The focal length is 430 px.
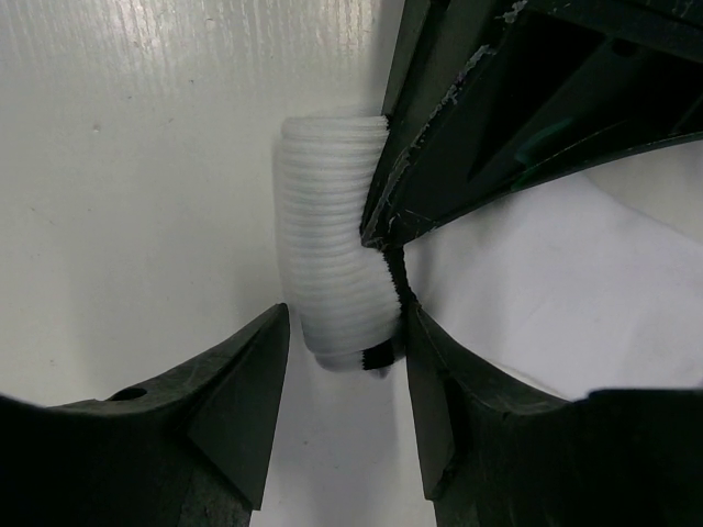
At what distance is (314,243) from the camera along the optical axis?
13.4cm

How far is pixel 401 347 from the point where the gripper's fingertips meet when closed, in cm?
2.3

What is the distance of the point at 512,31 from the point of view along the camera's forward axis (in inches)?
3.10

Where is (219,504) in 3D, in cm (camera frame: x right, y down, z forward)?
(-2.6, 4.6, 8.0)

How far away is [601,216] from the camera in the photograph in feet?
0.55

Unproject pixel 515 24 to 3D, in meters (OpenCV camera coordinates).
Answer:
(0.028, -0.043, 0.078)

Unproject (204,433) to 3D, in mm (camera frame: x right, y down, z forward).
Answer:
(-26, 29, 72)

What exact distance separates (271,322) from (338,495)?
0.342 feet

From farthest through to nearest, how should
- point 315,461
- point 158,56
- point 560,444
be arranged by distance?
point 315,461
point 158,56
point 560,444

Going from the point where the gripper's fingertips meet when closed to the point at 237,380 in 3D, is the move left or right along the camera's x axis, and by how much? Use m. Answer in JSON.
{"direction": "left", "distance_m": 0.020}

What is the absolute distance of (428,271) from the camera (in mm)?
161

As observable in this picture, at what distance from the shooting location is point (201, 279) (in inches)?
5.77

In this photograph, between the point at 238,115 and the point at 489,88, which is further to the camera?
the point at 238,115

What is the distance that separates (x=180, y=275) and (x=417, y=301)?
0.09 metres

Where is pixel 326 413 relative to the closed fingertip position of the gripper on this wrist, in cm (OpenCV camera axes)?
(-0.8, 4.2, 2.3)

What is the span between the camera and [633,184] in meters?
0.17

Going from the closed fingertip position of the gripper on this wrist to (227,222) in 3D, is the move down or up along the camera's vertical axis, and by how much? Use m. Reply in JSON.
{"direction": "up", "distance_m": 0.031}

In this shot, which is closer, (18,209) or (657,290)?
(18,209)

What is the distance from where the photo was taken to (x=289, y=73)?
13.3cm

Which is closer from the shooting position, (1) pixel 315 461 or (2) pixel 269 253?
(2) pixel 269 253

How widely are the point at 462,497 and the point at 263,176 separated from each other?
0.11m

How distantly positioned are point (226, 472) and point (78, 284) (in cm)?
9.3

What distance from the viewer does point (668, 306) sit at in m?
0.19

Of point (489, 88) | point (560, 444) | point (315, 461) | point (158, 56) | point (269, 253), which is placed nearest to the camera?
point (560, 444)

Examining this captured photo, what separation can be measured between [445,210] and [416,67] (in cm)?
4.1

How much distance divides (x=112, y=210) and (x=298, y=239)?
59 millimetres

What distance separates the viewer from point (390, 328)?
144 mm
